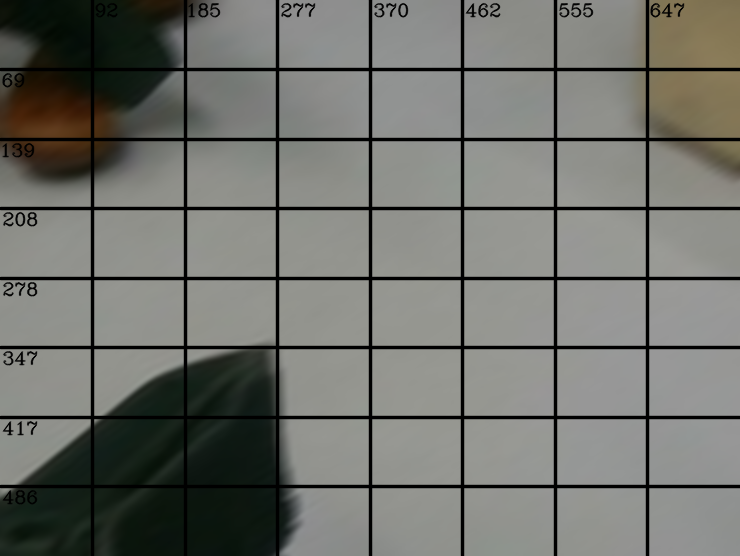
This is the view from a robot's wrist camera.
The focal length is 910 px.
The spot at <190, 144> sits 31 cm from the camera.
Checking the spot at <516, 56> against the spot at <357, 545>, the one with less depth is the spot at <357, 545>.
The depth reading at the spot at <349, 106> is 33 cm.
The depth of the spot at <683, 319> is 23 cm.
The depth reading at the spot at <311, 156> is 30 cm.
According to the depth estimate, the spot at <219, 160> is 30 cm from the camera.
